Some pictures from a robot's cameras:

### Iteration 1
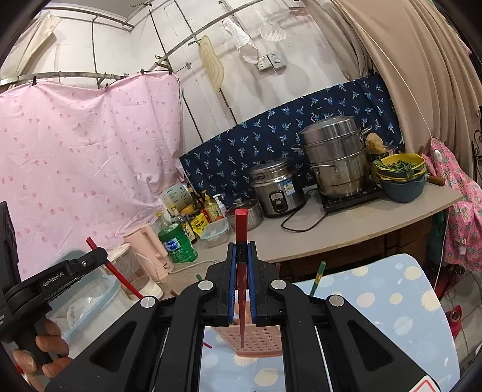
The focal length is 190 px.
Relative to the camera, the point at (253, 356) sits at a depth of 0.32 m.
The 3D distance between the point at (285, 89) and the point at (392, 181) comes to 0.84 m.
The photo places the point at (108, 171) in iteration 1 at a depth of 0.73 m.
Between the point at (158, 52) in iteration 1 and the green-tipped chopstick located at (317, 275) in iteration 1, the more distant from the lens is the point at (158, 52) in iteration 1.

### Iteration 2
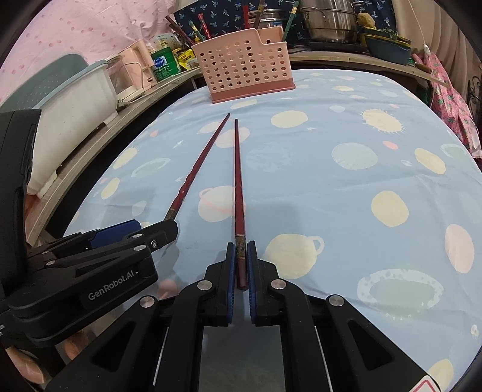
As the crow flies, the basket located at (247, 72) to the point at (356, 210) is 0.33 m.
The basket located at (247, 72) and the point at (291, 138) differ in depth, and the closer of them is the point at (291, 138).
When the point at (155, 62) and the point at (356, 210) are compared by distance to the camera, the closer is the point at (356, 210).
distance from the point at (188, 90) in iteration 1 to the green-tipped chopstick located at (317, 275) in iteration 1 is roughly 1.39 m
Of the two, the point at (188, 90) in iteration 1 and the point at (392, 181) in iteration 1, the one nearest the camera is the point at (392, 181) in iteration 1.

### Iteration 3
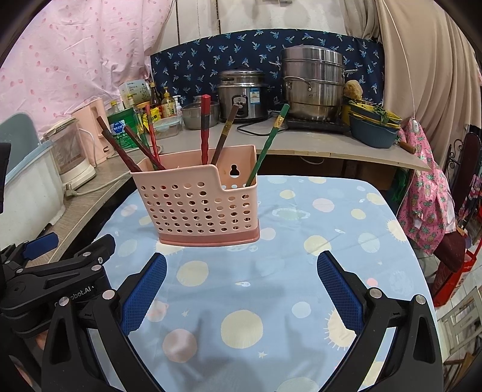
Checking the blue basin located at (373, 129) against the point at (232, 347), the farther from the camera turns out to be the blue basin located at (373, 129).
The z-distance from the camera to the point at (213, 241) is 0.30 m.
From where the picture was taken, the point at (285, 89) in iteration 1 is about 1.00 m away.
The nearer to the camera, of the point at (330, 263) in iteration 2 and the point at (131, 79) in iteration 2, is the point at (330, 263) in iteration 2.
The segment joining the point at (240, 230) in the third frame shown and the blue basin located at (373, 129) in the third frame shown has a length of 0.62 m.
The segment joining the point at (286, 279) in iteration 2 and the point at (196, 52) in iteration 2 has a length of 0.41 m.
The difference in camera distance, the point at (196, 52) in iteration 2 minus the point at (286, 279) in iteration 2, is 0.17 m.
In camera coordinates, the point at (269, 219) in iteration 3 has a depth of 0.35 m.
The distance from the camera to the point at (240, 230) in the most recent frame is 0.30 m.
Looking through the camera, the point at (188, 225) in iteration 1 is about 1.03 m away.
